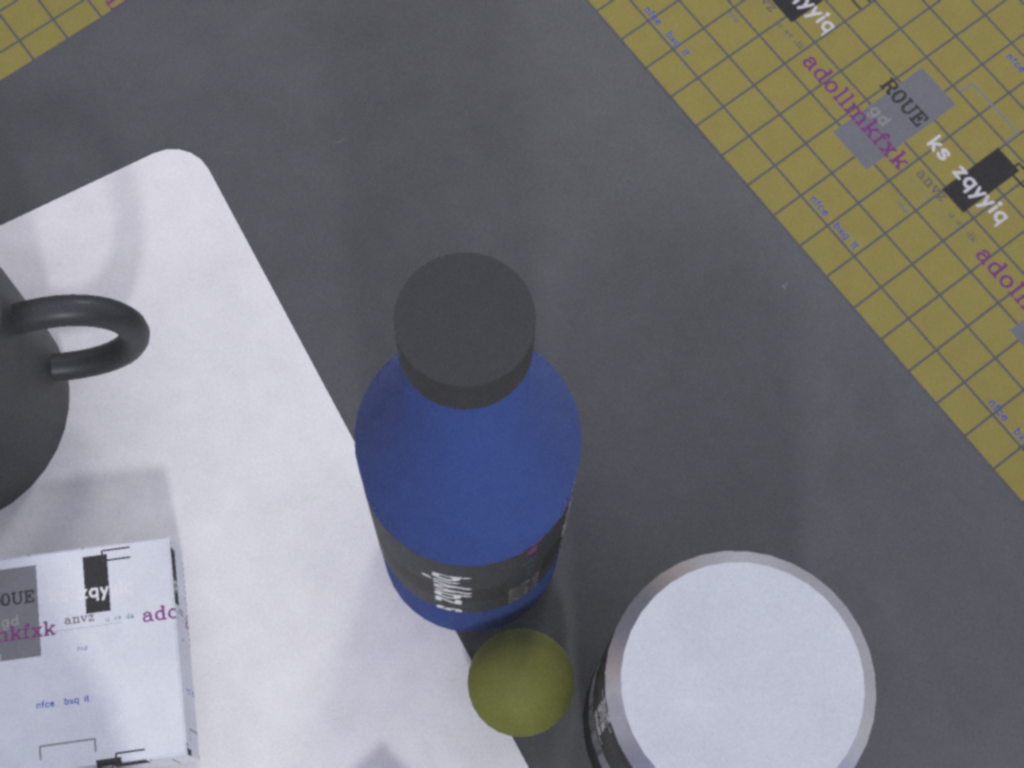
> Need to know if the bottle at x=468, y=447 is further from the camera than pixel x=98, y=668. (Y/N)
N
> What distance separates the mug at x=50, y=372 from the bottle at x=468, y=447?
around 223 millimeters
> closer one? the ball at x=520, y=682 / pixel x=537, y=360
pixel x=537, y=360
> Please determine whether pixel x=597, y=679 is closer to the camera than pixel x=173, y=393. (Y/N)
Y
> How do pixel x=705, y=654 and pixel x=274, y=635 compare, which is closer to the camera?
pixel x=705, y=654
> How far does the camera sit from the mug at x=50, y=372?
around 559 millimeters
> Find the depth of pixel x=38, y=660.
around 532 millimeters
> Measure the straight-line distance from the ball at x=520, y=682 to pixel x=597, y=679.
around 41 millimeters
